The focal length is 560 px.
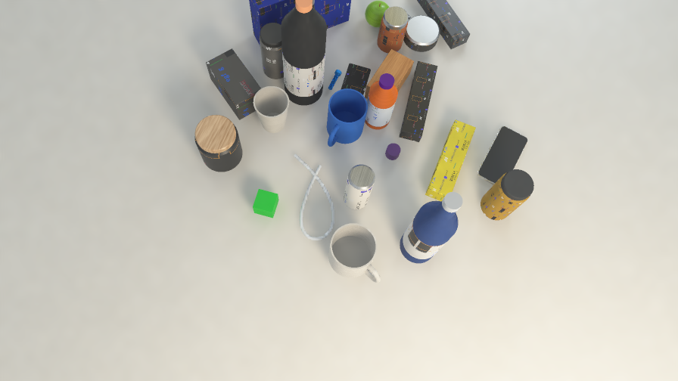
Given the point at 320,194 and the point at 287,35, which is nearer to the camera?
the point at 287,35

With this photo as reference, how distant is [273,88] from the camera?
1.180 meters

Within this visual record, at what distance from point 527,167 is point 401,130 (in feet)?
0.976

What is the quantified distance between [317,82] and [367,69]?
170 mm

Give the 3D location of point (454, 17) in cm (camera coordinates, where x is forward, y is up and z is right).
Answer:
(133.8, 41.4, 27.6)

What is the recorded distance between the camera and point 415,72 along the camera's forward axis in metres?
1.283

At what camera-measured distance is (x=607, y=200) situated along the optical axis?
4.075ft

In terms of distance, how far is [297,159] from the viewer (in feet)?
4.024

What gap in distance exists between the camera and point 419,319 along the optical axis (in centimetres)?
113.0

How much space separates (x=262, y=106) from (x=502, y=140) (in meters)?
0.545

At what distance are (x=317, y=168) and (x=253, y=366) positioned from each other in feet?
1.403

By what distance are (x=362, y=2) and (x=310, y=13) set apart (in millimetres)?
405

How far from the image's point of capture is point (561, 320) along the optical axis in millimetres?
1146

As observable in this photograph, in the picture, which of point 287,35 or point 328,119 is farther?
point 328,119

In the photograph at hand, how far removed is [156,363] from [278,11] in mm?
761

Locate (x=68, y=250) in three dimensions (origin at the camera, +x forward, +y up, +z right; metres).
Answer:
(1.134, -0.122, -0.548)

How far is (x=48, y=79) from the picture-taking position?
125.9 centimetres

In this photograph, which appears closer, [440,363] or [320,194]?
[440,363]

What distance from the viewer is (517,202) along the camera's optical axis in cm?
109.2

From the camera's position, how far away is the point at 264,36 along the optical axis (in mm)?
1166

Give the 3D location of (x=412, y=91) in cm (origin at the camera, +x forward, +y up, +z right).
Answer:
(126.6, 22.4, 16.7)
